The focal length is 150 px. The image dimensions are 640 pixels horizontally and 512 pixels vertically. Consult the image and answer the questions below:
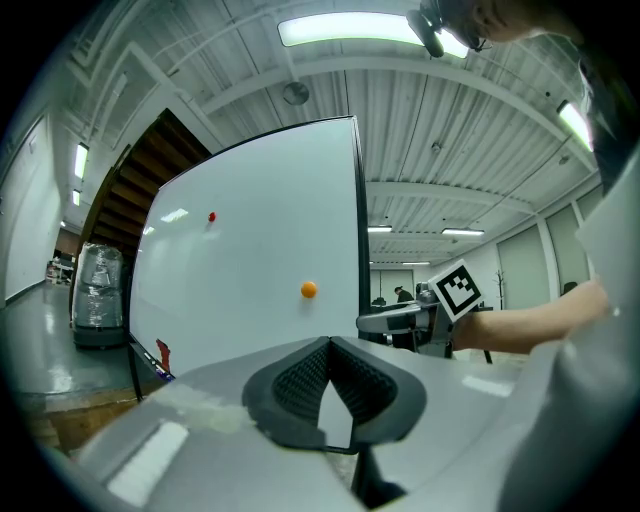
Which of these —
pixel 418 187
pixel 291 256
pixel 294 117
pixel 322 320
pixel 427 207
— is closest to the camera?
pixel 322 320

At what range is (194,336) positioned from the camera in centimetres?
30.8

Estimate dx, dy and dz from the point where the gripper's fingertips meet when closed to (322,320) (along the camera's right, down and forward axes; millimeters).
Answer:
(-8, 60, 146)

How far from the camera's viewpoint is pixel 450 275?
17.7cm

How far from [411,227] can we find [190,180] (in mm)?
3948

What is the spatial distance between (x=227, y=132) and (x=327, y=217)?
2005mm

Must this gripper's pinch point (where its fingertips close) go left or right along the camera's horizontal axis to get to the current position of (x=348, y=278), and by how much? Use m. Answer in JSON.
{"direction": "right", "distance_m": 0.039}

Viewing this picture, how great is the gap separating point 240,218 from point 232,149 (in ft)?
1.262

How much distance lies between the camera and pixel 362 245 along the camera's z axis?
0.277 m

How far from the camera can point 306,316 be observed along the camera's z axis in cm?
26.3

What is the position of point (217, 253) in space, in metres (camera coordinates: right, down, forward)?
(-0.274, -0.009, 0.348)

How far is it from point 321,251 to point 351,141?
32.4 cm

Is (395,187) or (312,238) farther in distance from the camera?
(395,187)

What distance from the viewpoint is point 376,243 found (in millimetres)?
3888

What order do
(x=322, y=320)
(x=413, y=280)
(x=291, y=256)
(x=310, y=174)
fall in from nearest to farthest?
(x=322, y=320) < (x=291, y=256) < (x=310, y=174) < (x=413, y=280)

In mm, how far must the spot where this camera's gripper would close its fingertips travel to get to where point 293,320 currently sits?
181

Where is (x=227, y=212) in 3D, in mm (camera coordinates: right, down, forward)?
(-269, -126, 377)

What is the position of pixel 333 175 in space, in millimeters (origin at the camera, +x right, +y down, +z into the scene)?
(26, -195, 333)

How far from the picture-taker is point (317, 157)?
0.359 meters

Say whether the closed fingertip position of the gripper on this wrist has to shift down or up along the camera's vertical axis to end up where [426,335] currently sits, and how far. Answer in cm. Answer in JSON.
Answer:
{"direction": "down", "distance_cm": 6.7}

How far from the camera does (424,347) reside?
7.40 inches

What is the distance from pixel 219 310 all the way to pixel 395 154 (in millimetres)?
2297

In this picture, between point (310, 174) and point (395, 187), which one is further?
point (395, 187)

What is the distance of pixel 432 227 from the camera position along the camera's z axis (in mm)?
3165

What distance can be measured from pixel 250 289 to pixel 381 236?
379.9 centimetres

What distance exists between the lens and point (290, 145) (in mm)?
398

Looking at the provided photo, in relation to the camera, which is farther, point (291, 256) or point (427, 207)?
point (427, 207)
